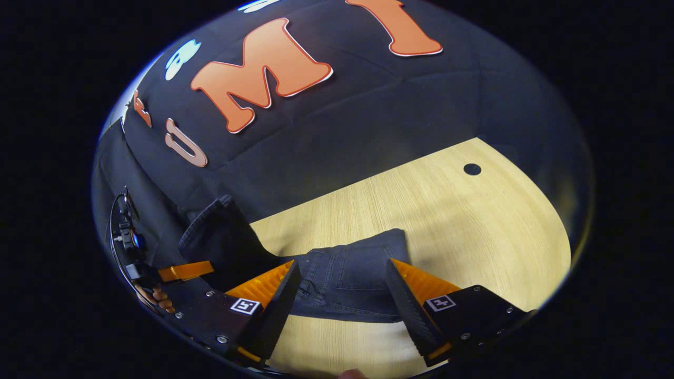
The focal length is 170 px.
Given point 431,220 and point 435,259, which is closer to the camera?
point 435,259

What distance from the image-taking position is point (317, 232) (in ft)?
1.635

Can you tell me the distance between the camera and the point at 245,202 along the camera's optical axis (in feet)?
2.136

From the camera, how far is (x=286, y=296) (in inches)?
3.92

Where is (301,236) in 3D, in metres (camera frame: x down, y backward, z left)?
(0.155, -0.512, 0.116)

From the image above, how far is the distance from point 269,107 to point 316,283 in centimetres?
49.7

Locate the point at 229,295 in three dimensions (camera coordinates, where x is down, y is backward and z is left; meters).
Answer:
(0.072, -0.069, 0.067)

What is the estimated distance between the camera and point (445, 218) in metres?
0.328

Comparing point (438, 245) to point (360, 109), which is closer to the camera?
point (438, 245)

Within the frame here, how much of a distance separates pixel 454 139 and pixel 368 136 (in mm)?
325

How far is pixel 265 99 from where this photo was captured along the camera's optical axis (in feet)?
1.095

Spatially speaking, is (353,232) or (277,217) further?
(277,217)

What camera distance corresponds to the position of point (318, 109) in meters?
0.373

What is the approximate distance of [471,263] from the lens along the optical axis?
0.714 ft

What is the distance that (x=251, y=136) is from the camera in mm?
416

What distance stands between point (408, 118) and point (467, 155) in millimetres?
253

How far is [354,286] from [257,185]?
50.2cm

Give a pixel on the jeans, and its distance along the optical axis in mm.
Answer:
(347,279), 308 mm
